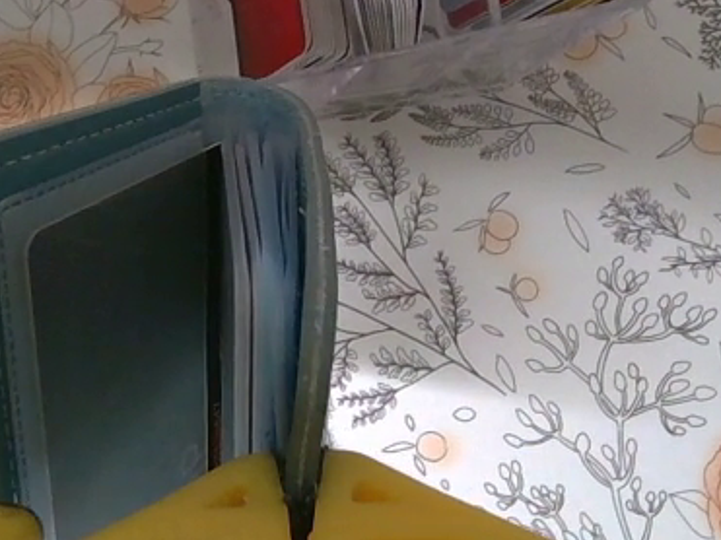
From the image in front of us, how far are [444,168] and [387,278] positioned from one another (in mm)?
38

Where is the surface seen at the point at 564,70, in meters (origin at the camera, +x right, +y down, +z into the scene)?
(0.062, -0.061, 0.232)

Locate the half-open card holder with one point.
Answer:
(129, 342)

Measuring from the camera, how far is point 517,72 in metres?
0.224

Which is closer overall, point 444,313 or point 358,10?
point 358,10

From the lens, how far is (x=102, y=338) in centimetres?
11.8

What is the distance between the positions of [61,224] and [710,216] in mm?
193

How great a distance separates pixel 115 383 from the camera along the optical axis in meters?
0.123

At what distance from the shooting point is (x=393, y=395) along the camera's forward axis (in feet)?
0.773

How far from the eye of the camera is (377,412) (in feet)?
0.774

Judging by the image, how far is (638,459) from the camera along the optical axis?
0.234 meters

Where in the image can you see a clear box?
(440, 80)

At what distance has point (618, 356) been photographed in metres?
0.233

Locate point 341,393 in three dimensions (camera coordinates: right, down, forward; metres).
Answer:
(-0.006, 0.037, 0.236)

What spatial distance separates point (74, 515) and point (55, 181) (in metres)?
0.056

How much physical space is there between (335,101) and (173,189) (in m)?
0.103

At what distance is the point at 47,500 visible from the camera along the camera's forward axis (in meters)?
0.114

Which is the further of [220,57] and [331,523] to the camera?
[220,57]
